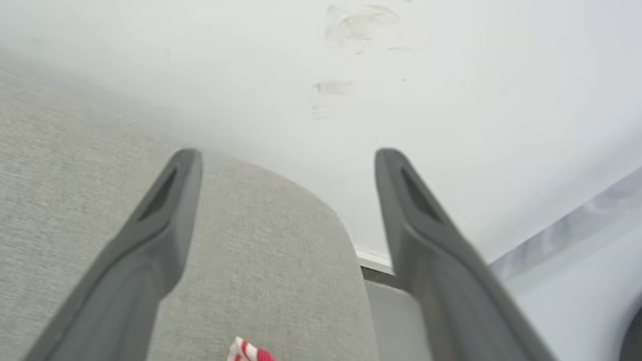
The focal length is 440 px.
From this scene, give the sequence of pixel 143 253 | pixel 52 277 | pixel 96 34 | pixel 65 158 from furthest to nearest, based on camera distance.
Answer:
pixel 96 34 → pixel 65 158 → pixel 52 277 → pixel 143 253

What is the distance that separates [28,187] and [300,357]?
8.62 inches

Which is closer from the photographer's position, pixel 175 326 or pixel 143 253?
pixel 143 253

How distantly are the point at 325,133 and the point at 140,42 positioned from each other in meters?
0.27

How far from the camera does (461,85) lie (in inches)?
22.86

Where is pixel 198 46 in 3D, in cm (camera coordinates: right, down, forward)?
(-14.6, -16.1, 50.7)

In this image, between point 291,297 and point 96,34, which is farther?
point 96,34

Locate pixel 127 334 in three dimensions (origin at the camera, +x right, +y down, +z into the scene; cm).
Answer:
(-3.0, 2.4, 6.9)

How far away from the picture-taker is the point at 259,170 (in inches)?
17.49

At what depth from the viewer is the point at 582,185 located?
0.74m

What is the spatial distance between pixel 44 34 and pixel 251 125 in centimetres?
27.7

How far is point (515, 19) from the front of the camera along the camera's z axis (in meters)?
0.52

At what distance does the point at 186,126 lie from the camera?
592 millimetres

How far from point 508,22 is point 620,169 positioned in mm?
360

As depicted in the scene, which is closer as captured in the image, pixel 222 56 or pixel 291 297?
pixel 291 297

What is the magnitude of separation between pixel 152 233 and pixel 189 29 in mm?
464

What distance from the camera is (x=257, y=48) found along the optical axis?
1.692 feet

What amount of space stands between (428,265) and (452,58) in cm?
51.5

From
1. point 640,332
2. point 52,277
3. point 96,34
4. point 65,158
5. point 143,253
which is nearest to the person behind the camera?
point 143,253

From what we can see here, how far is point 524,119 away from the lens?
2.068 ft

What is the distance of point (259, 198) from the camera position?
1.334 ft

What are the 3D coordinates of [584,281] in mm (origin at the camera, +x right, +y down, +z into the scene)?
(381, 145, 681)

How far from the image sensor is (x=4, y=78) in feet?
1.10
